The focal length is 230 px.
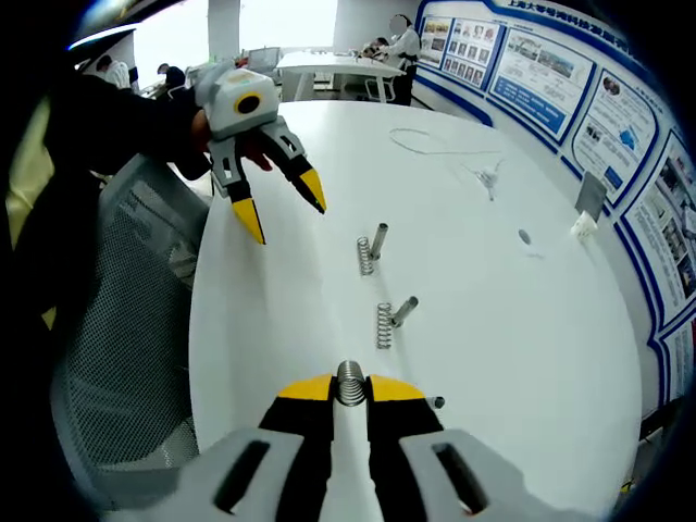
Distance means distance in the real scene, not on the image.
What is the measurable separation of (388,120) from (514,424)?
2.561 feet

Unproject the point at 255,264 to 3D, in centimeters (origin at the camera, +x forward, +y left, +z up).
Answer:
(27.7, 12.5, 0.5)

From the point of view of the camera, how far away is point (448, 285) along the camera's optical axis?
29.3 cm

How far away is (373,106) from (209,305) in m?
0.792

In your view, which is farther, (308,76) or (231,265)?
(308,76)

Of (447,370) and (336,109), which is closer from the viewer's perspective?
(447,370)

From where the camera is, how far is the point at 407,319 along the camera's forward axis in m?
0.261

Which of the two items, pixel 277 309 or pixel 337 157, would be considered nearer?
pixel 277 309

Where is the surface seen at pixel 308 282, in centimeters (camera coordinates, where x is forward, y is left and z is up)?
(27.3, 5.3, -1.6)

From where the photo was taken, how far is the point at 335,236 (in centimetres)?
31.5

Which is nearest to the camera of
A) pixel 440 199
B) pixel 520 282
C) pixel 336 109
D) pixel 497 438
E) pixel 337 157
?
pixel 497 438

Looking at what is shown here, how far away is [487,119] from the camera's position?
6.253 ft

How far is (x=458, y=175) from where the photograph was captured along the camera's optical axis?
457mm

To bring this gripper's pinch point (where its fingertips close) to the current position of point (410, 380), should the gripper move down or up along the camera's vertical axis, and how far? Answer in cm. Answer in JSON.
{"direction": "down", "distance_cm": 5.9}

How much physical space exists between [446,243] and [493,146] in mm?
643

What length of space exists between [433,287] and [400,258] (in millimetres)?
60

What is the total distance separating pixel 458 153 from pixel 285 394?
2.176 feet

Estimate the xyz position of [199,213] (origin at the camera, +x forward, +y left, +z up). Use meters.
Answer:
(0.309, 0.250, 0.091)

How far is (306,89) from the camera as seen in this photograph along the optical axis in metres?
1.674

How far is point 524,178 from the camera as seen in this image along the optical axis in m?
0.548

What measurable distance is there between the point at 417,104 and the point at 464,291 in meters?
3.956

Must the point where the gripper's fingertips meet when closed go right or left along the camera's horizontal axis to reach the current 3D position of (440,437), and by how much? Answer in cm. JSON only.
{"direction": "right", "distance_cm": 2.2}

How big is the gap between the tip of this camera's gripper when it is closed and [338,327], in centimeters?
12.3

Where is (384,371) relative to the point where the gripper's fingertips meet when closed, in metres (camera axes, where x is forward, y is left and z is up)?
(0.100, -0.030, -0.047)

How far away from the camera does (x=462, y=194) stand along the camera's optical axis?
41.6cm

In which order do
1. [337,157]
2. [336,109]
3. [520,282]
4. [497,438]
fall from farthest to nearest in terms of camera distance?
[336,109], [337,157], [520,282], [497,438]

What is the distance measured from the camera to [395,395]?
0.081m
